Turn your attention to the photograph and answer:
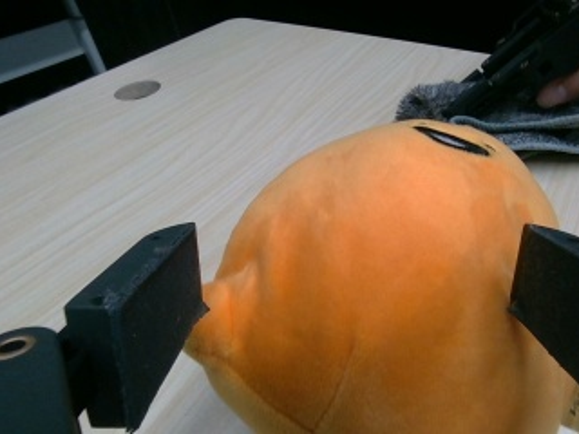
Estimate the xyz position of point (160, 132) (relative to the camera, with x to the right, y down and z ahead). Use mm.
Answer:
(-117, -77, 369)

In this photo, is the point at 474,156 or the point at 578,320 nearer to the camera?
the point at 578,320

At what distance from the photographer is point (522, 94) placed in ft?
0.882

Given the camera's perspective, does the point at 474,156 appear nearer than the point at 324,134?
Yes

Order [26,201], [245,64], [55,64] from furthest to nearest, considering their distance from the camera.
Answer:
1. [55,64]
2. [245,64]
3. [26,201]

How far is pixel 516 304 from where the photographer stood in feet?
0.295

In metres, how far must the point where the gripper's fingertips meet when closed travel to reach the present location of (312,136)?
0.236

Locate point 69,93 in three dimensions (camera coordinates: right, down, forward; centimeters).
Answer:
(-24.7, -14.0, 46.2)

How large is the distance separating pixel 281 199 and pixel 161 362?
5.0cm

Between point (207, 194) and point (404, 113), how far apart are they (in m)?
0.171

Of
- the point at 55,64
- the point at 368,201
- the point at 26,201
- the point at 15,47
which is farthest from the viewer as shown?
the point at 55,64

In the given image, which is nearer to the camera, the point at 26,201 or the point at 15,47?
the point at 26,201

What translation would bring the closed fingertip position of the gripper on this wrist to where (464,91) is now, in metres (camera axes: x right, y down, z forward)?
(0.113, -0.103, 0.174)

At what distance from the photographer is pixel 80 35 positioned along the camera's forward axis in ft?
6.053

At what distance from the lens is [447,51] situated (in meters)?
0.441

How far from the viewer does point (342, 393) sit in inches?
3.44

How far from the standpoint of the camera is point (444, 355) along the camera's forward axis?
8.6cm

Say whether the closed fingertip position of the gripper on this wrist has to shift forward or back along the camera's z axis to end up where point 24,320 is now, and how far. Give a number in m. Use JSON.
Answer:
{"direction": "forward", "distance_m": 0.117}

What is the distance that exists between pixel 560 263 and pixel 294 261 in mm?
58

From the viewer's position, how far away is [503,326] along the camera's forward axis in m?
0.090

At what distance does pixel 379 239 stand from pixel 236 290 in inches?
1.57

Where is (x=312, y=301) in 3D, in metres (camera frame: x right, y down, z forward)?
(0.005, 0.020, 0.091)

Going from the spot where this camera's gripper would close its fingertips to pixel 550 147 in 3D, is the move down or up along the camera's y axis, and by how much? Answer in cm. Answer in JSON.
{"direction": "up", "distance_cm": 5.5}

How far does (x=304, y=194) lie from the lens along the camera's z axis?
0.104 m

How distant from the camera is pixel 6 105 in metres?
1.932

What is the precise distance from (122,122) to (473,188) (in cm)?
37.3

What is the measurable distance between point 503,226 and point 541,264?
17mm
